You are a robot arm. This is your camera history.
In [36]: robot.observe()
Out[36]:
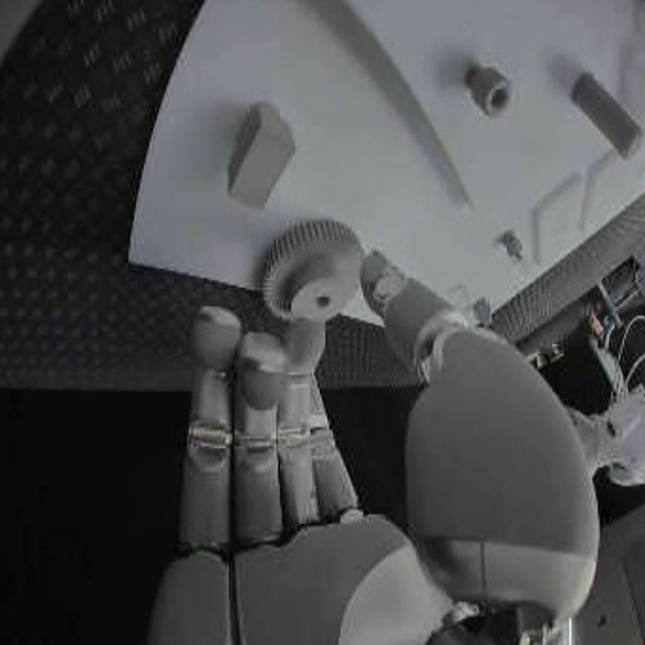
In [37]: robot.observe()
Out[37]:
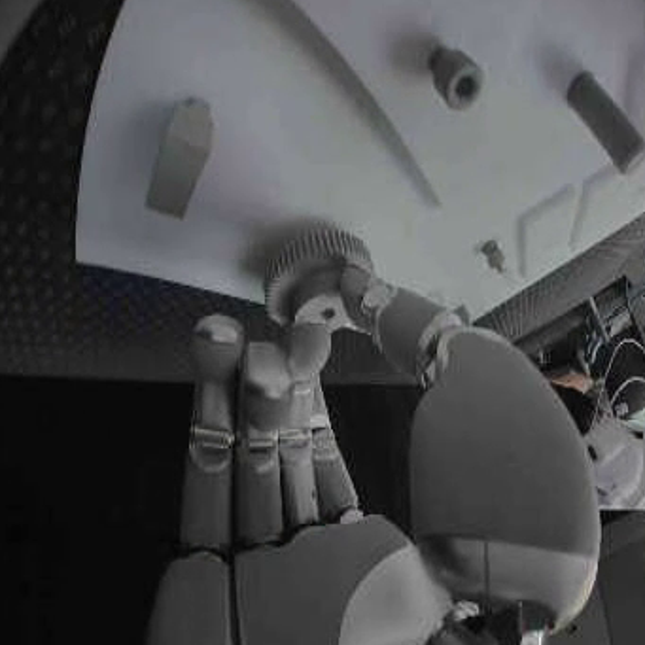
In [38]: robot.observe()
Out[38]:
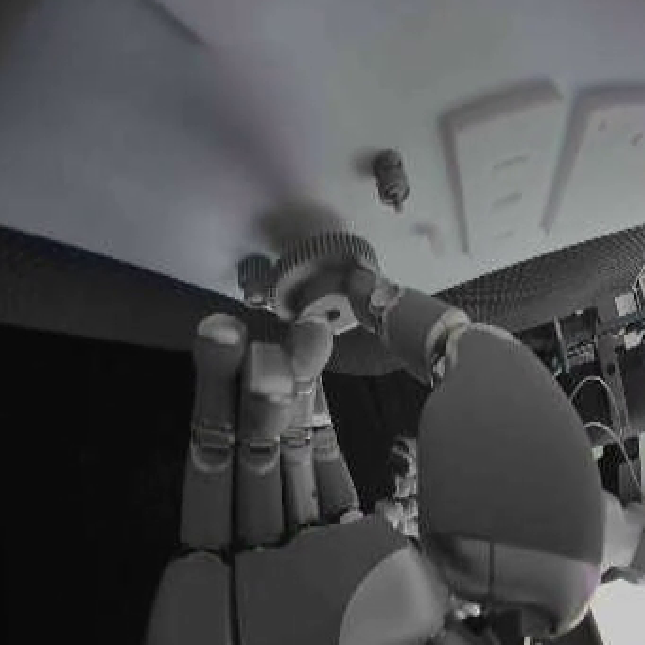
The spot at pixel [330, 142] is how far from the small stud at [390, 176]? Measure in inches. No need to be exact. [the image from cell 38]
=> distance from the small stud at [390, 176] to the spot at pixel [330, 142] is roughly 1 inch
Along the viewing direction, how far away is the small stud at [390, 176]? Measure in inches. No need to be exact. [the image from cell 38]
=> Measured from the camera, the small stud at [390, 176] is 4 inches away.
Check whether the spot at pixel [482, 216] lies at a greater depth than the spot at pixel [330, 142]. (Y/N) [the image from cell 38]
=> Y
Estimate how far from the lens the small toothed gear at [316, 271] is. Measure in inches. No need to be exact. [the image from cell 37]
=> By my estimate, the small toothed gear at [316, 271] is 5 inches from the camera.
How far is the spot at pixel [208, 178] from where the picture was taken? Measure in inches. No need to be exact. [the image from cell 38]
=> Measured from the camera, the spot at pixel [208, 178] is 4 inches away.
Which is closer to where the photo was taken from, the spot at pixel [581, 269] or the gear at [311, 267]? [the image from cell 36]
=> Of the spot at pixel [581, 269] and the gear at [311, 267], the camera is closer to the gear at [311, 267].
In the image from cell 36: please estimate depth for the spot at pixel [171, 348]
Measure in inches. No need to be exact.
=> The distance from the camera to the spot at pixel [171, 348] is 7 inches.
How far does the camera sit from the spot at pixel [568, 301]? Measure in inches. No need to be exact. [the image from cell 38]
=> Along the camera's viewing axis, the spot at pixel [568, 301] is 13 inches out.
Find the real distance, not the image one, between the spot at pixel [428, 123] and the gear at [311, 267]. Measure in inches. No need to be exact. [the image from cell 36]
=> Straight-line distance, the spot at pixel [428, 123] to the gear at [311, 267]: 3 inches.
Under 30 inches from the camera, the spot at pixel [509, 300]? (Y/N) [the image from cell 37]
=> Y
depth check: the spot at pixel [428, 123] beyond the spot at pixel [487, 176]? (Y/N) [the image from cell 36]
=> N
